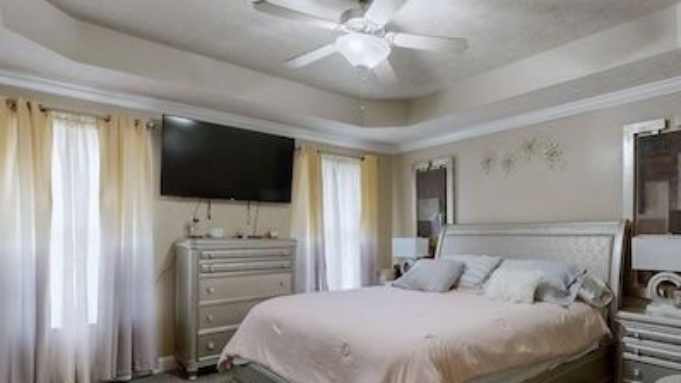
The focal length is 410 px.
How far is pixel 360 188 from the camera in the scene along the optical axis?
559cm

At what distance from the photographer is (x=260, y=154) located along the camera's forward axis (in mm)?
4899

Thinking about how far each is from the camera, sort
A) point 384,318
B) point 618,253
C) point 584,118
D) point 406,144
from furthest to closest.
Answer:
point 406,144, point 584,118, point 618,253, point 384,318

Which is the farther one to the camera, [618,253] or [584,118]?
[584,118]

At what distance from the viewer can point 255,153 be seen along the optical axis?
4.87 metres

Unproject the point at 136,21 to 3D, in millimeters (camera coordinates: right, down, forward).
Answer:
(-1437, -1227, 3581)

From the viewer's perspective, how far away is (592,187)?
3522mm

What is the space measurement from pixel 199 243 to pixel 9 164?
1447 mm

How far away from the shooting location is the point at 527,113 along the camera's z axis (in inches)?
162

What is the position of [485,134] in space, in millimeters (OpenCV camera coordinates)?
(1703, -657, 4641)

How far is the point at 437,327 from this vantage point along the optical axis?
7.19ft

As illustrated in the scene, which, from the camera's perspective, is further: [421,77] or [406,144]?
[406,144]

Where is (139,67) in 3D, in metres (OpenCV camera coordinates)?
(-1.55, -0.97, 3.86)

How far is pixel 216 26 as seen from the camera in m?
3.53

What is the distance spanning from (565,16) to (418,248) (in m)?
2.88

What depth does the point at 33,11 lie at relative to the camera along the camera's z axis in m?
3.30

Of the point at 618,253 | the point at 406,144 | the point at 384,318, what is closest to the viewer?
the point at 384,318

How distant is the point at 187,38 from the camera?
3.80m

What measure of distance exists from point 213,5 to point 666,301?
4011 millimetres

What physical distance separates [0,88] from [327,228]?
3.09 m

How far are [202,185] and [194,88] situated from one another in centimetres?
99

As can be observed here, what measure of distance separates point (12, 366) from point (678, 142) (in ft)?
18.2

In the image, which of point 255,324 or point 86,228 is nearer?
point 255,324
